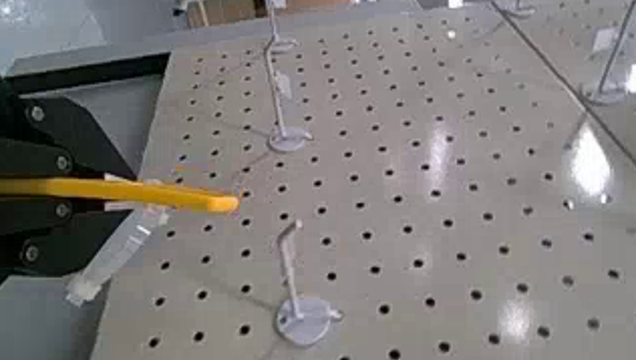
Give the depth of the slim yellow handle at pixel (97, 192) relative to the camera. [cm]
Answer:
10.8 centimeters
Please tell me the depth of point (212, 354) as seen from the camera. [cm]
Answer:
25.6 centimeters
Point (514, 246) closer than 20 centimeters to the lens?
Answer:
Nope
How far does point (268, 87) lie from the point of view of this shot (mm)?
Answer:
451 millimeters
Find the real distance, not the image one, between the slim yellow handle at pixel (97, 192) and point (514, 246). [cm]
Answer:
26.1 centimeters
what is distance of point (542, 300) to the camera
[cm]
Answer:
25.9 centimeters
